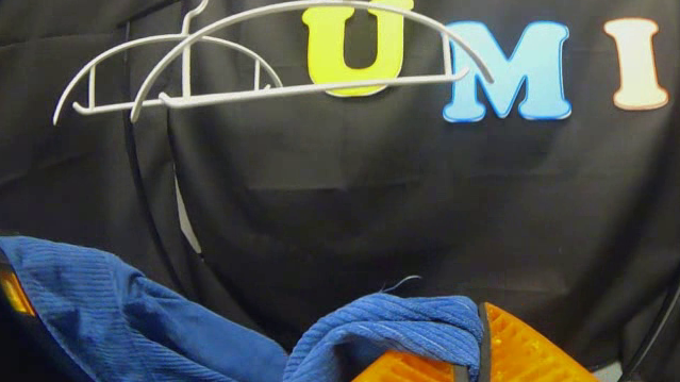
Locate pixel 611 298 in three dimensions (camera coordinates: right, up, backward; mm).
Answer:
(789, -427, -767)

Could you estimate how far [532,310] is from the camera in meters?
0.805

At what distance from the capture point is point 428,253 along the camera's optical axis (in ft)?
2.891

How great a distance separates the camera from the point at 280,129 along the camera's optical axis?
3.001 ft

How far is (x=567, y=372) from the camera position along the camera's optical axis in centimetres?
7.4

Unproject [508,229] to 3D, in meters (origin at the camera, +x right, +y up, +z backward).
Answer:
(0.435, -0.125, -0.818)

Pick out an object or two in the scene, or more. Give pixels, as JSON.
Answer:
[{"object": "blue garment", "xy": [139, 346]}]

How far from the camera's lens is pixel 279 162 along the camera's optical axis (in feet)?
3.062

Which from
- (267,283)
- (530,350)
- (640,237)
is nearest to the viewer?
(530,350)

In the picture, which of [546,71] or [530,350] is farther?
[546,71]

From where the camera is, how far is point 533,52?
0.694m

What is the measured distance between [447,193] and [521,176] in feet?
0.672

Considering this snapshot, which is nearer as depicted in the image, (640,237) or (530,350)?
(530,350)

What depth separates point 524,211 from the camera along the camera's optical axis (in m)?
0.795

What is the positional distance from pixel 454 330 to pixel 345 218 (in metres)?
0.803

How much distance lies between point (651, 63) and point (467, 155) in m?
0.607

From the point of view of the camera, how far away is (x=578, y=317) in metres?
0.815

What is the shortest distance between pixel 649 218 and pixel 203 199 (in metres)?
1.365
